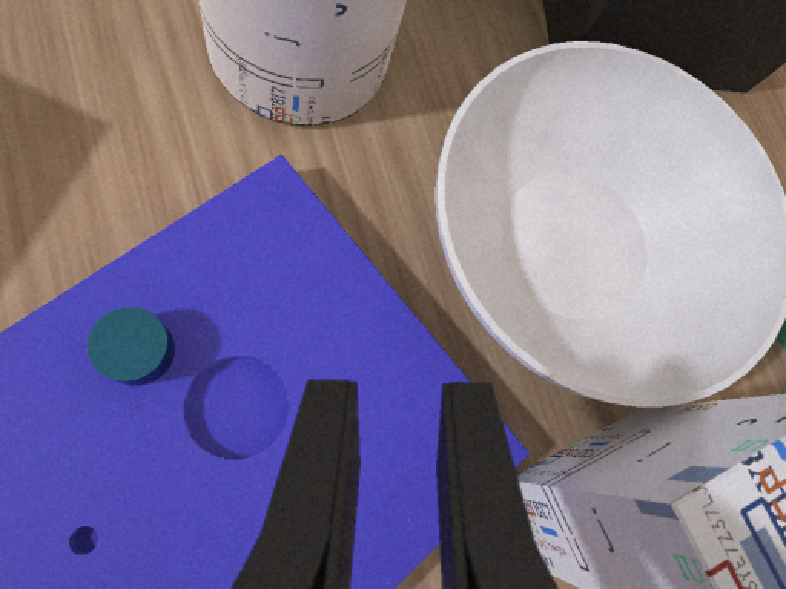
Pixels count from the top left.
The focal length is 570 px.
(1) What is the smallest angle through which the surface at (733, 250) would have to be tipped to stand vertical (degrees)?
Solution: 43
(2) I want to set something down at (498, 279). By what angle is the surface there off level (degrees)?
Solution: 32
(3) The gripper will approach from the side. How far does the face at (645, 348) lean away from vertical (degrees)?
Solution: 53
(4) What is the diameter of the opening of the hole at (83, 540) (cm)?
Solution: 0.8
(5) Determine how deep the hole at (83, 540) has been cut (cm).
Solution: 0.5
